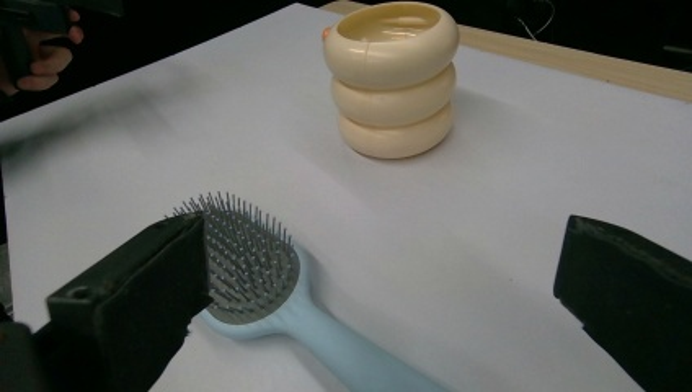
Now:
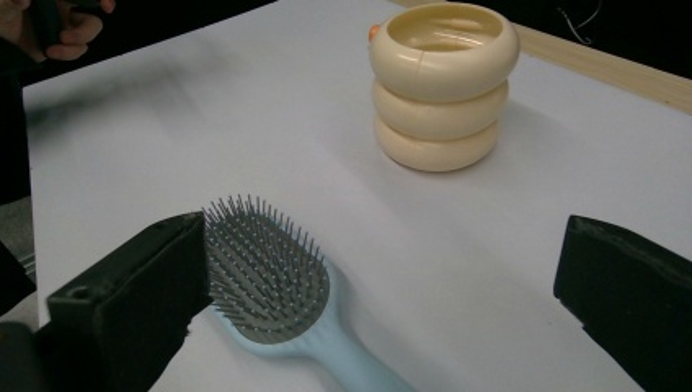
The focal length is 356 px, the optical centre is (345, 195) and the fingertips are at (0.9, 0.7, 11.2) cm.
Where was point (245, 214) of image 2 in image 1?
[215, 208]
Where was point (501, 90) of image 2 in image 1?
[448, 74]
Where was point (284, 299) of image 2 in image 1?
[256, 280]
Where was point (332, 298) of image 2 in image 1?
[302, 276]
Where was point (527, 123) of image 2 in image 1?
[480, 107]
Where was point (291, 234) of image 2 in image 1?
[259, 220]
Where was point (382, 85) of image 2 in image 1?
[338, 80]
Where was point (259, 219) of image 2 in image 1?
[228, 210]
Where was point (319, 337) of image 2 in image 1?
[292, 313]
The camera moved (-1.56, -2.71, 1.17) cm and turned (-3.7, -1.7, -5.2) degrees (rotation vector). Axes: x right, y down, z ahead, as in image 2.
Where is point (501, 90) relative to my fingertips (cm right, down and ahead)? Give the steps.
Same point in image 1: (448, 74)
Lens distortion: small
With the camera's turn undone = (448, 74) rotated by (3.7, 1.7, 5.2) degrees = (474, 57)
Parallax in y = 57 - 90 = -33 px
Pixels from centre = 57 - 195 = -138 px
Depth = (focal length * move down - pixels from centre * move ahead) / parallax = (356 * (-2.71) - (-138) * 1.17) / (-33) = (-964.76 - (-161.46)) / (-33) = -803.3 / (-33) = 24.3 cm
Right of the camera = (x - centre x) * depth / focal length = (501 - 345) * 24.3 / 356 = 10.6 cm
Down from the camera = (y - centre y) * depth / focal length = (90 - 195) * 24.3 / 356 = -7.2 cm
Offset = (right, down, depth) - fingertips = (10.6, -7.2, 24.3) - (0.9, 0.7, 11.2) = (9.7, -7.9, 13.1) cm
Would the fingertips close on that exact spot? no
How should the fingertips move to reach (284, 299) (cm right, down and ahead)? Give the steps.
Same point in image 1: (256, 280)
Lens distortion: small
With the camera's turn undone = (256, 280) rotated by (3.7, 1.7, 5.2) degrees = (262, 248)
Parallax in y = 248 - 299 = -51 px
Pixels from centre = 248 - 195 = 53 px
Depth = (focal length * move down - pixels from centre * move ahead) / parallax = (356 * (-2.71) - 53 * 1.17) / (-51) = (-964.76 - 62.01) / (-51) = -1026.77 / (-51) = 20.1 cm
Right of the camera = (x - centre x) * depth / focal length = (284 - 345) * 20.1 / 356 = -3.4 cm
Down from the camera = (y - centre y) * depth / focal length = (299 - 195) * 20.1 / 356 = 5.9 cm
Offset = (right, down, depth) - fingertips = (-3.4, 5.9, 20.1) - (0.9, 0.7, 11.2) = (-4.3, 5.2, 8.9) cm
Would the fingertips close on that exact spot? no
